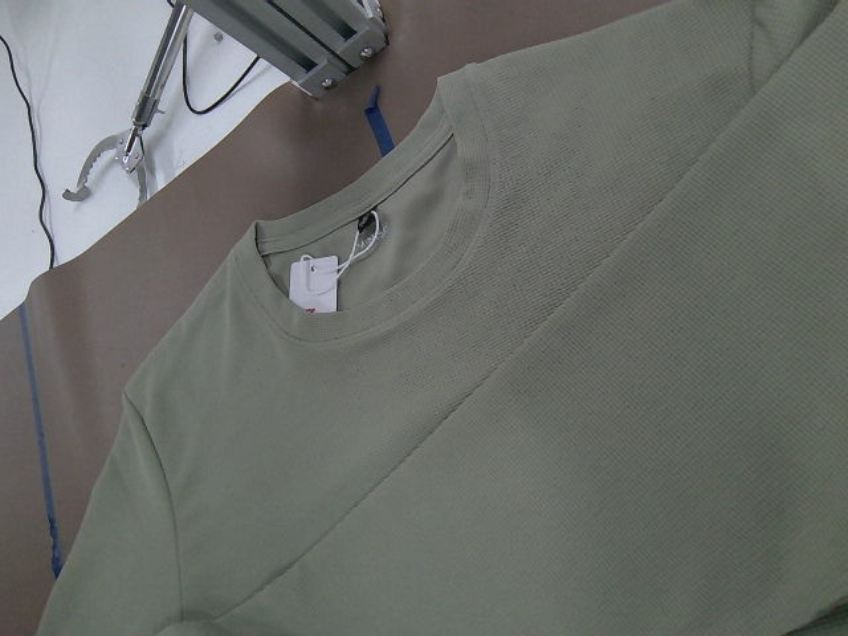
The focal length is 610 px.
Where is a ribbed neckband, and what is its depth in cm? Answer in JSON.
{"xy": [452, 115], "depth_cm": 36.1}
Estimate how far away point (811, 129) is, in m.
0.270
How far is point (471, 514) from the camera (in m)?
0.323
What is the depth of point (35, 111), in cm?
80.3
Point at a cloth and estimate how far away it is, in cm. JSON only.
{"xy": [561, 418], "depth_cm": 30.7}
